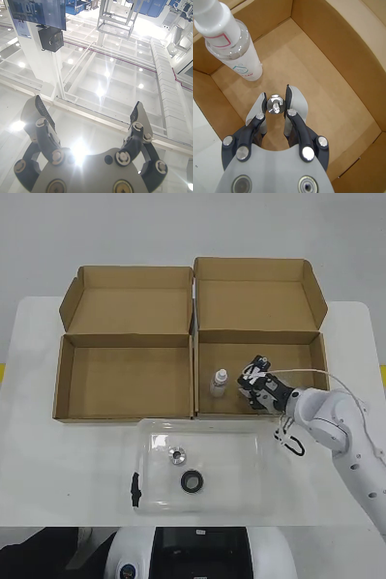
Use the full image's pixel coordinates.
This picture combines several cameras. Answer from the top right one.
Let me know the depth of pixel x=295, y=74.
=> 0.167m.
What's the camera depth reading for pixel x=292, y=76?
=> 0.165m.
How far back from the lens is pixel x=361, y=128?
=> 0.180m.
